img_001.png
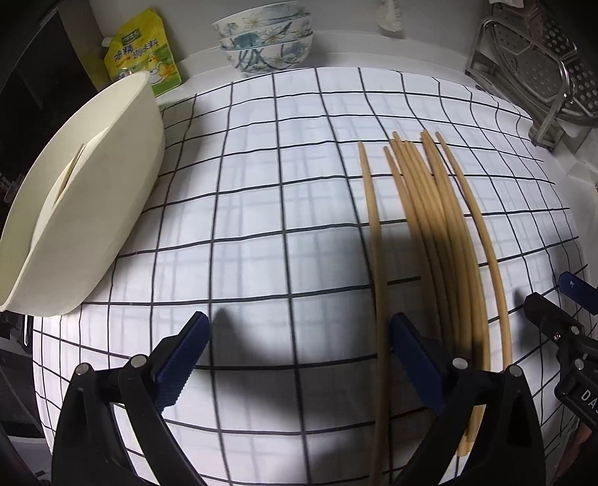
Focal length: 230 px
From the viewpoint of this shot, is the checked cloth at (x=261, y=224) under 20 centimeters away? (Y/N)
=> Y
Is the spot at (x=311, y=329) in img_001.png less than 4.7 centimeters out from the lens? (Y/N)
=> N
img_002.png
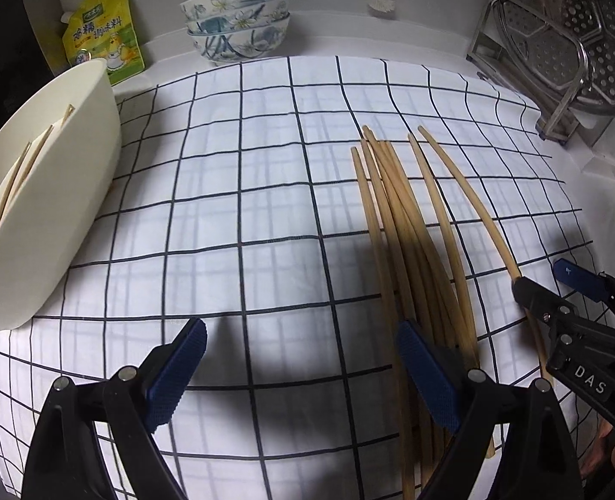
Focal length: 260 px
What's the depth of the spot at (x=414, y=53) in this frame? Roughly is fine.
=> about 29 centimeters
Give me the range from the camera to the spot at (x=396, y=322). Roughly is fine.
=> about 13 centimeters
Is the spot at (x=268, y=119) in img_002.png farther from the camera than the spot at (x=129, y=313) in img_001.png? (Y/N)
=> Y
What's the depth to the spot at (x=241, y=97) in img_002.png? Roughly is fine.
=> about 20 centimeters
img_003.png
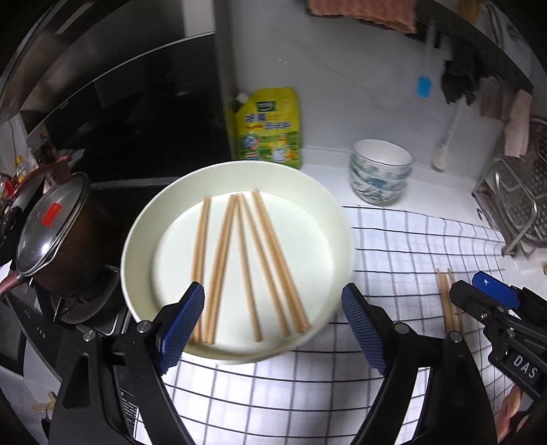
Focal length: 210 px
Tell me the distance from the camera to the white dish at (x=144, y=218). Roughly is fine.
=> about 26 centimeters
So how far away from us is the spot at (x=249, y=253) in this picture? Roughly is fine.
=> about 28 centimeters
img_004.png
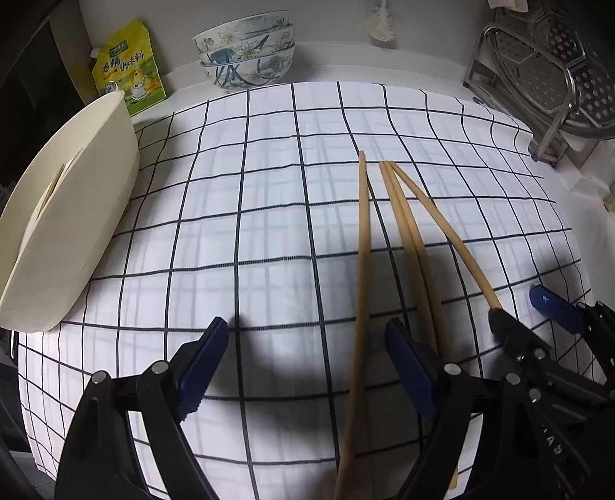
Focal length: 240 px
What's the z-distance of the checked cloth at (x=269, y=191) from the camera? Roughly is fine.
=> about 16 centimeters
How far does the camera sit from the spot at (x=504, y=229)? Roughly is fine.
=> about 14 centimeters
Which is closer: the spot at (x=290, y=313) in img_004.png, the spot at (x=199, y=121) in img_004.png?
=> the spot at (x=290, y=313) in img_004.png
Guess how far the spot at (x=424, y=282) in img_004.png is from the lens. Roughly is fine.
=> about 13 centimeters
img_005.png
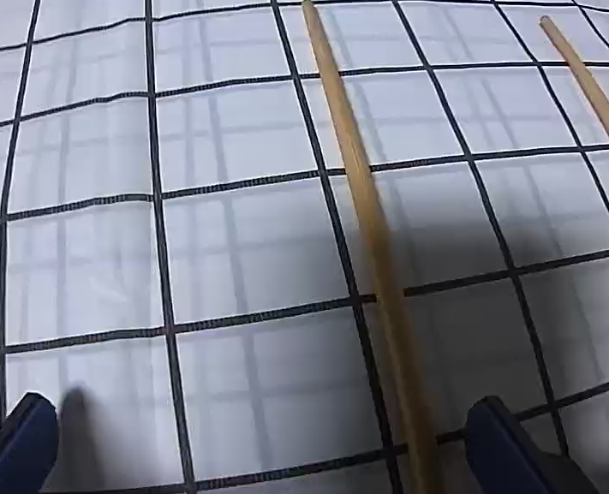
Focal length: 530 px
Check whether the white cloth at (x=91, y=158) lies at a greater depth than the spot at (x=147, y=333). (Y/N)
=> Y
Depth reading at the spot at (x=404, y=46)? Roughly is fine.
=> about 18 centimeters
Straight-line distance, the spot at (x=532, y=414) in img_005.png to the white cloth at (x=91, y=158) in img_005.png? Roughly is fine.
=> about 14 centimeters
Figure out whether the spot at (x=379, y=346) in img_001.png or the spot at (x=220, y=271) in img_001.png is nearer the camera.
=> the spot at (x=379, y=346) in img_001.png
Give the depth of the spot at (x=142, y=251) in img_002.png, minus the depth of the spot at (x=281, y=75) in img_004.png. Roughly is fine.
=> -7 centimeters
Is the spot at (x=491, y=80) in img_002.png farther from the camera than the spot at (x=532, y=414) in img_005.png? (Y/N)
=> Y
